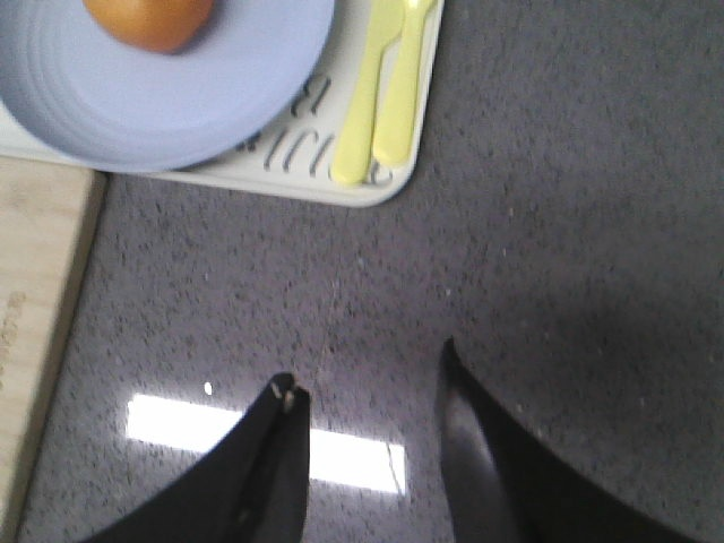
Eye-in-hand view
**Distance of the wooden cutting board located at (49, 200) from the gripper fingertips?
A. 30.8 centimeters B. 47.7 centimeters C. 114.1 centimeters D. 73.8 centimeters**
A

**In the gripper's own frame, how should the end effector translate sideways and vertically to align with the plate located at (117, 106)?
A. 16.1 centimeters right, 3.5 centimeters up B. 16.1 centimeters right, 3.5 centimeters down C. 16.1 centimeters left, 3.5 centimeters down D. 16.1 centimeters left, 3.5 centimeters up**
D

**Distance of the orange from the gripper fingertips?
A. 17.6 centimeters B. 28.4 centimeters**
B

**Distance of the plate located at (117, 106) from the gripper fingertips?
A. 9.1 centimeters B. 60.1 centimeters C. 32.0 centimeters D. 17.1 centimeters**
C

